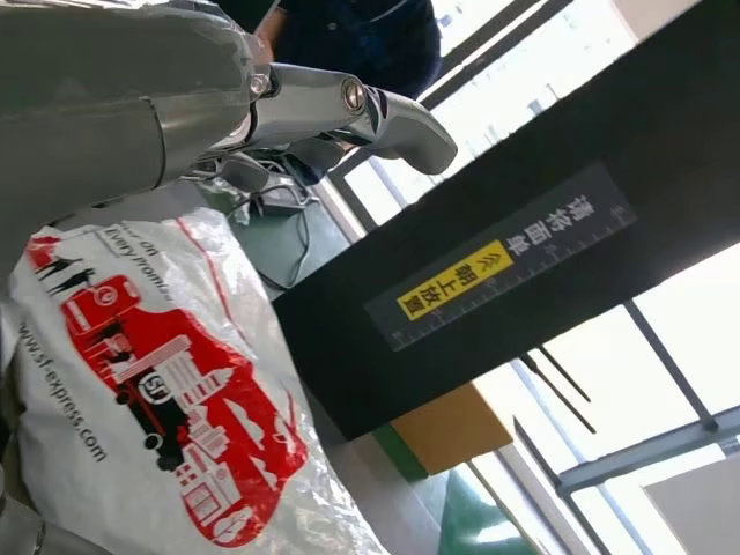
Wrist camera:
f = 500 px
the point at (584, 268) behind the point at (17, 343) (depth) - 169 millimetres.
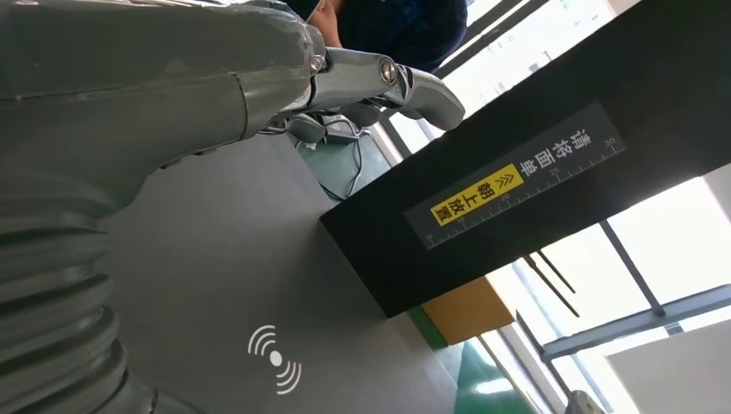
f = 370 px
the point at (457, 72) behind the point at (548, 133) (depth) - 2598 millimetres.
